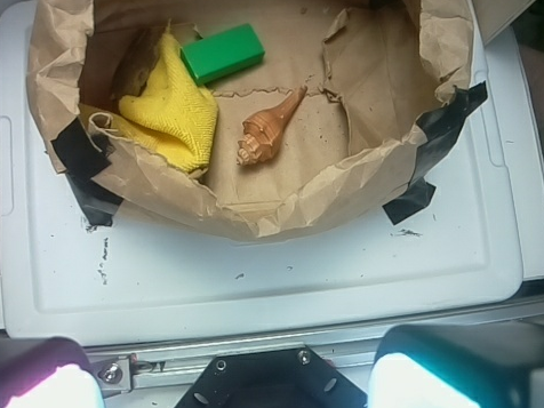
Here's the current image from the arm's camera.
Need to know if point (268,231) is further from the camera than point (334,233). no
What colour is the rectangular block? Bright green
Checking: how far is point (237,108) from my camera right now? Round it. 31 centimeters
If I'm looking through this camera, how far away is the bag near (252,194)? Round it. 30 centimeters
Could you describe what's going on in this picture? An open brown paper bag, held with black tape, sits on a white plastic surface. Inside it are a green block, a piece of yellow fabric and an orange-brown spiral shell. Parts of a gripper show along the bottom edge.
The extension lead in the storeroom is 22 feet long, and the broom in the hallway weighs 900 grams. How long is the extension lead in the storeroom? The extension lead in the storeroom is 22 feet long.
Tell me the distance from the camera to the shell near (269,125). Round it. 28 centimeters
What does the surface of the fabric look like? It has a fine, bumpy, knit-like texture.
